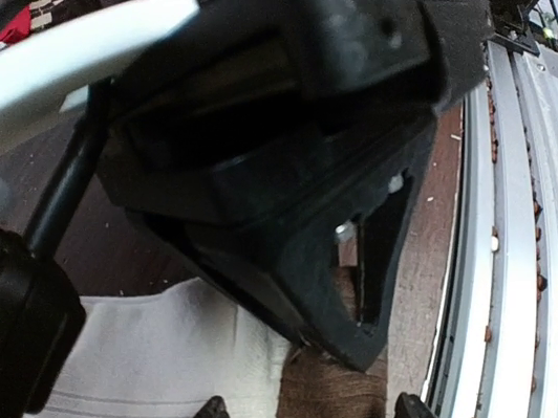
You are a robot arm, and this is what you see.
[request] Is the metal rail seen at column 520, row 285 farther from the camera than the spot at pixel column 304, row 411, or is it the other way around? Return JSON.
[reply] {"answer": "metal rail seen at column 520, row 285"}
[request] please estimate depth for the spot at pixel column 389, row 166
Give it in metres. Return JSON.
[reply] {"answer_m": 0.066}
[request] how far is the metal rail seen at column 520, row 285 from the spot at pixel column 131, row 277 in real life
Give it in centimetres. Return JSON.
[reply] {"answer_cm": 18.3}
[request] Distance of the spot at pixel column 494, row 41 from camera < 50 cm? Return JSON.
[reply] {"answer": true}
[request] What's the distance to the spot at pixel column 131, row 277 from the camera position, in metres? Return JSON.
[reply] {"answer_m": 0.142}
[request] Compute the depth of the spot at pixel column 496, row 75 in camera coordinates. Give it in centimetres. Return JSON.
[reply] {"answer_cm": 24.5}
